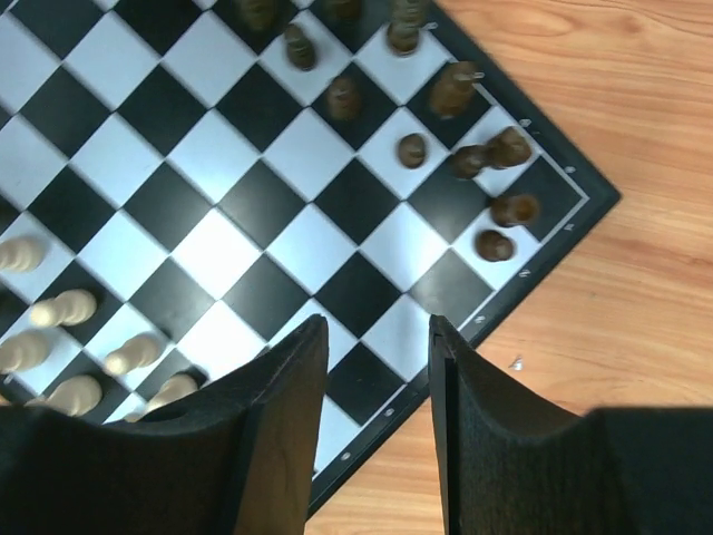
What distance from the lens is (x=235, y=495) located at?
0.065 metres

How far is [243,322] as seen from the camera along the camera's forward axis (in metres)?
0.239

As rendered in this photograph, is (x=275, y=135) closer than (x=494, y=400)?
No

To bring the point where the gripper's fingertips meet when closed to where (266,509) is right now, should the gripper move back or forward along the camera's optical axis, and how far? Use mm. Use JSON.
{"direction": "back", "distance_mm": 69}

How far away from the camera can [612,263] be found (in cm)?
24.4

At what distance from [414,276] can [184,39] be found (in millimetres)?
155

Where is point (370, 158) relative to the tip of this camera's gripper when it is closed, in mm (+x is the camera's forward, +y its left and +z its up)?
(79, 0, 70)

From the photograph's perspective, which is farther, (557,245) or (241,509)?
(557,245)

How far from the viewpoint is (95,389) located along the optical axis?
0.243m

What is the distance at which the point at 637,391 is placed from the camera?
25.0 centimetres

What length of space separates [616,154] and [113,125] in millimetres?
250

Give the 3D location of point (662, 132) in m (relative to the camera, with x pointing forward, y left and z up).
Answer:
(0.237, -0.160, 0.071)

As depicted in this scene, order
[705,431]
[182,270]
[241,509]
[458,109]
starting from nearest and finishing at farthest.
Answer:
[705,431], [241,509], [458,109], [182,270]

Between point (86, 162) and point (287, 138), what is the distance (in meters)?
0.095

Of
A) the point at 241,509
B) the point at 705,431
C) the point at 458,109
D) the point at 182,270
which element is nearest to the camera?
the point at 705,431

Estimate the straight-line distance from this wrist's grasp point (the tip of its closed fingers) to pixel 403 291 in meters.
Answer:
0.087

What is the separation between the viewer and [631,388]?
0.250 metres

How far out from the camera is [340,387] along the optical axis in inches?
9.46

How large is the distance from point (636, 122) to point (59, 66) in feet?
0.931

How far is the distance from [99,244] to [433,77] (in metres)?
0.178

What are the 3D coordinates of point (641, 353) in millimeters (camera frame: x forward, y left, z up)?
(248, -155, -47)

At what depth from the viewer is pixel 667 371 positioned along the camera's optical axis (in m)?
0.248

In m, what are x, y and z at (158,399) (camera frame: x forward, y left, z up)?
(0.232, 0.092, -0.062)

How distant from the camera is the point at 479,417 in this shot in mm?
68

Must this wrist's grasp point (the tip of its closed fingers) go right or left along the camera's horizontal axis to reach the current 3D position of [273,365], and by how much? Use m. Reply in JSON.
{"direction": "left", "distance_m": 0.024}

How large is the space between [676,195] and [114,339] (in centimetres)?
29.6
